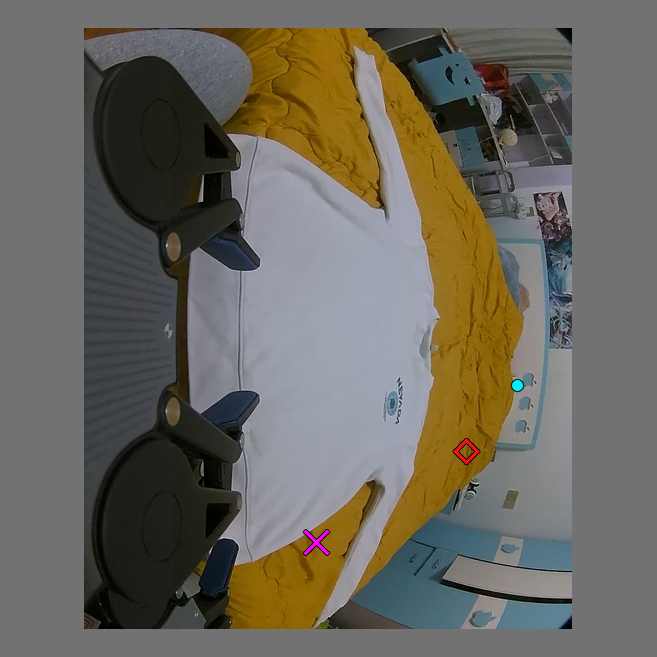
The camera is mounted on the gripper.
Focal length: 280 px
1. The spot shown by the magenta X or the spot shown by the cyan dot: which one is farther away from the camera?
The spot shown by the cyan dot.
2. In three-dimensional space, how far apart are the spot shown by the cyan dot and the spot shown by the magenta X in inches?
73.4 inches.
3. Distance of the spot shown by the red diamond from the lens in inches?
46.2 inches.
